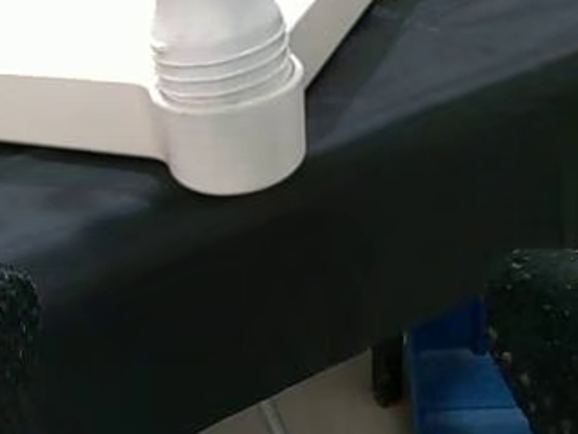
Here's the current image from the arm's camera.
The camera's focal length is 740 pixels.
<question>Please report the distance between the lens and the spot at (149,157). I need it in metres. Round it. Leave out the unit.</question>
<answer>0.26</answer>
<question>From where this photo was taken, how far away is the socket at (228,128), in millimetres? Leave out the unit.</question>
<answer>228</answer>
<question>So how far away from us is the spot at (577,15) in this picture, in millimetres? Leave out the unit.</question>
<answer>335</answer>
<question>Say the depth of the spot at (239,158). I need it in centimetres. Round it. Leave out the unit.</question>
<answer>23</answer>
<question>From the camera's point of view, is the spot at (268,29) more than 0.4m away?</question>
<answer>No.</answer>
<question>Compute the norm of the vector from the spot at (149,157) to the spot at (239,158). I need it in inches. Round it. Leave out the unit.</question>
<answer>2</answer>
